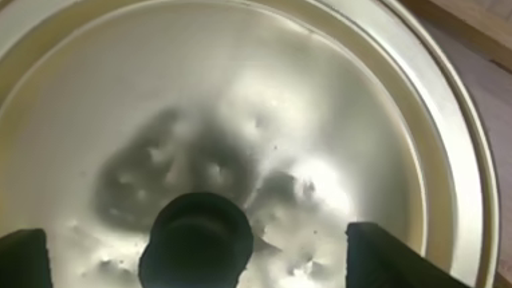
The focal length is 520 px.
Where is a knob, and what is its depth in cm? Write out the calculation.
Pixel: (196, 248)
Edge pixels: (149, 235), (240, 275)
Apparent span = sqrt((240 - 149)^2 + (275 - 235)^2) = 99 px
True span ≈ 2.4 cm
Depth = focal length * true span / apparent span = 520 * 2.4 / 99 = 12.6 cm
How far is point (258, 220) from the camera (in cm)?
14.6
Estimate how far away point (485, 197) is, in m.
0.15
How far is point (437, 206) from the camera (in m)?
0.15
